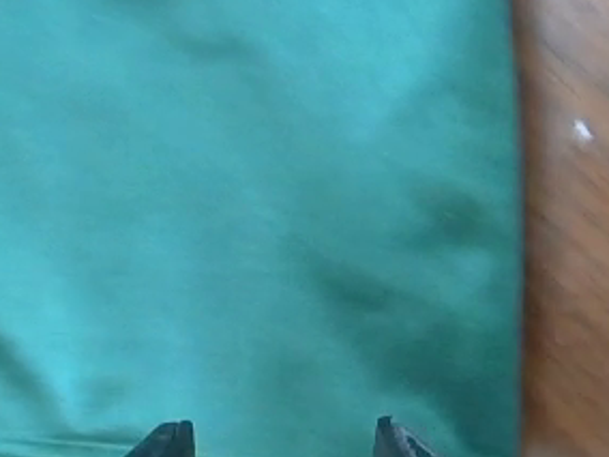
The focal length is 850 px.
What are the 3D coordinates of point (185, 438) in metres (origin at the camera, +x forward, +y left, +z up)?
(0.131, 0.019, -0.033)

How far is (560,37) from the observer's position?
0.17m

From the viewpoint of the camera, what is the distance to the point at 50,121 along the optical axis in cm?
21.6

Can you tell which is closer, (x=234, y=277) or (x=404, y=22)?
(x=404, y=22)

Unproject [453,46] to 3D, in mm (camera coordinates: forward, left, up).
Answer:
(172, -29, 35)

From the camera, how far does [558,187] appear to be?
0.558ft

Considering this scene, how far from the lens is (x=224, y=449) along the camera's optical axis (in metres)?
0.20

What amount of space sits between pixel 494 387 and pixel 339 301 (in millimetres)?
39

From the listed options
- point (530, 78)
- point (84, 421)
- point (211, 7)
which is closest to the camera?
point (530, 78)

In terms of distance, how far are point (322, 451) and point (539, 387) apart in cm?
5.3

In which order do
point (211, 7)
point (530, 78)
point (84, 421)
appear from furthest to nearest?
point (84, 421), point (211, 7), point (530, 78)

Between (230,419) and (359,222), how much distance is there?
0.06 metres

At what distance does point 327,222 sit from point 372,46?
0.04 m

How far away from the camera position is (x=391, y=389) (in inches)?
7.35

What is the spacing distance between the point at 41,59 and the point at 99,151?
1.09 inches

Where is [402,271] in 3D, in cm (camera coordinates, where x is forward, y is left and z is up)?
(18.3, -2.1, -1.0)

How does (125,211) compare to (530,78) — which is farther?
(125,211)

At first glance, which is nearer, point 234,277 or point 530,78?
point 530,78

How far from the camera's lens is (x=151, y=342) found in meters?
0.21

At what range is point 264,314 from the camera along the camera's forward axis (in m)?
0.20

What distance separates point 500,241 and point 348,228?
0.03 metres

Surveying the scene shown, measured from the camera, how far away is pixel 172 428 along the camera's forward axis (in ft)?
0.45

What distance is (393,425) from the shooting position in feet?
0.45
